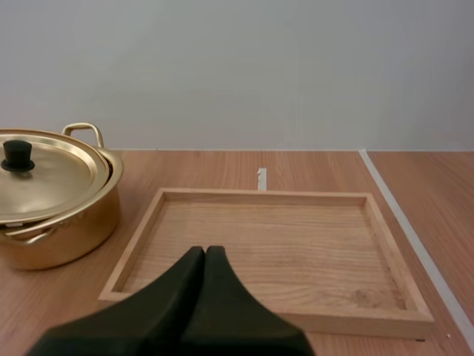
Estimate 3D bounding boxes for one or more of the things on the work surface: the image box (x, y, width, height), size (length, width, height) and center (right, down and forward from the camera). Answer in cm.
wooden tray: [99, 188, 334, 151]; [25.7, 15.8, 2.1]; [2.4, 7.0, 28.9] cm

